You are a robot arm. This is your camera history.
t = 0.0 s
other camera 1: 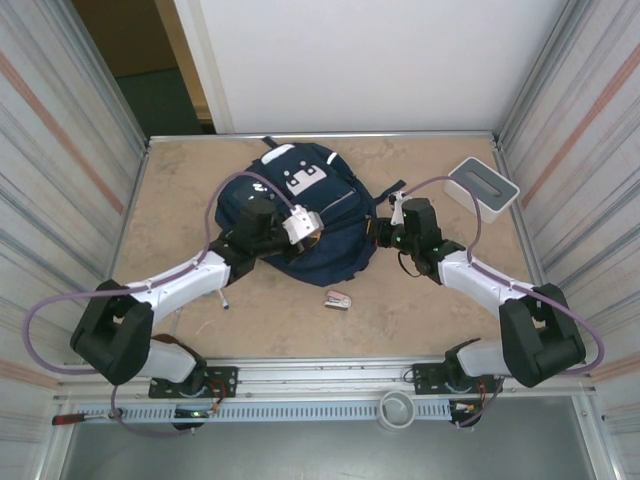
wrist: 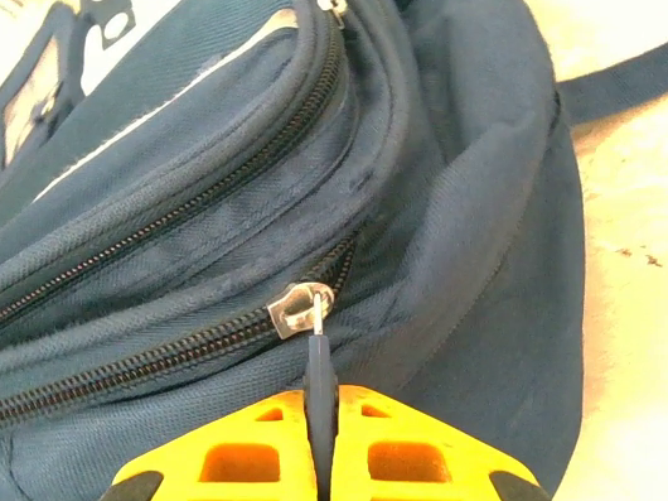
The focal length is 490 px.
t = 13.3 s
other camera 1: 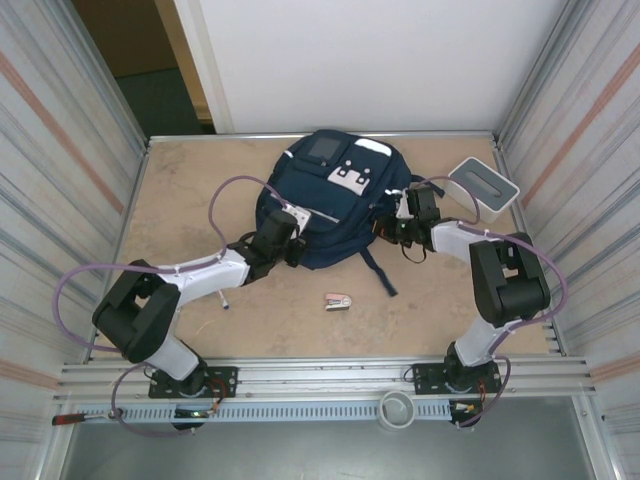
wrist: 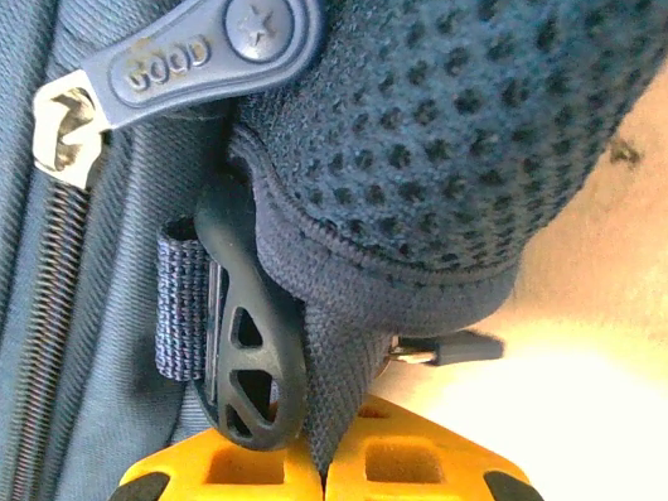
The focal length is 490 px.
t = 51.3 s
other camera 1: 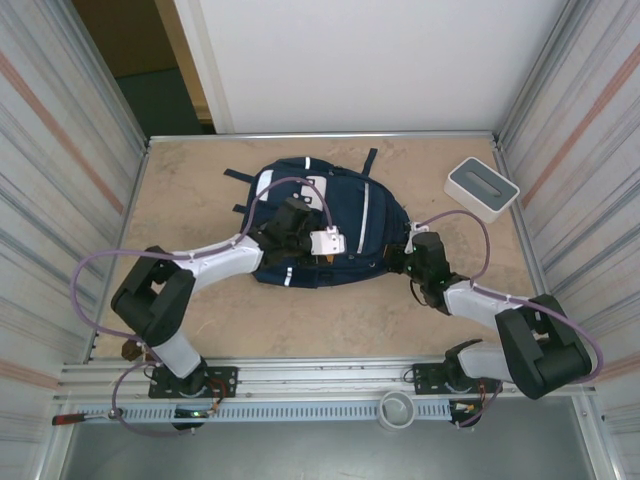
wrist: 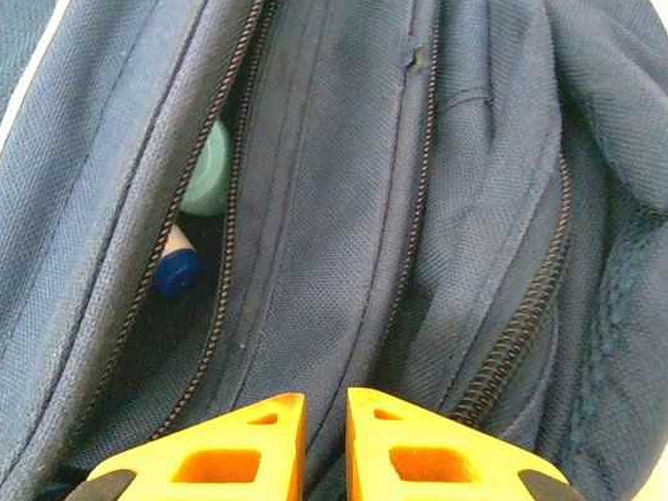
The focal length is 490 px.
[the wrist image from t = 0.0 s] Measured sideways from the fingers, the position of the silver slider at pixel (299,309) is 0.3 inches to the left.
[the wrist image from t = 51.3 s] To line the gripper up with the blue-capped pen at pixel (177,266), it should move 1.4 inches to the left and 0.7 inches up.
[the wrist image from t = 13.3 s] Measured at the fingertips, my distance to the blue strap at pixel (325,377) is 1.3 inches.
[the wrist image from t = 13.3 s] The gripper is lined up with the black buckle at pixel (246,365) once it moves 0.5 inches to the left and 1.1 inches up.
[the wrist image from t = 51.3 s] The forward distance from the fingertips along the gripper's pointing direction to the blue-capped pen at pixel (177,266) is 1.2 inches.
